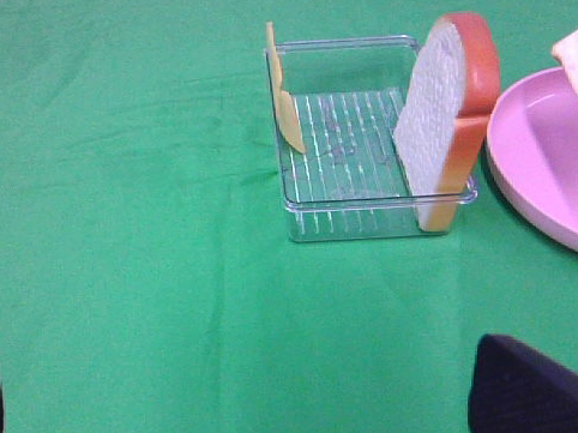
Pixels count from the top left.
**Question:** How far is the bread at (451, 97) from the end effector fingertips?
(a) 74 mm
(b) 308 mm
(c) 625 mm
(d) 151 mm
**Answer:** (b)

**Question:** Find the left/right offset of the plate at (551, 167) relative to the tips of the gripper.
(a) right by 259 mm
(b) left by 259 mm
**Answer:** (a)

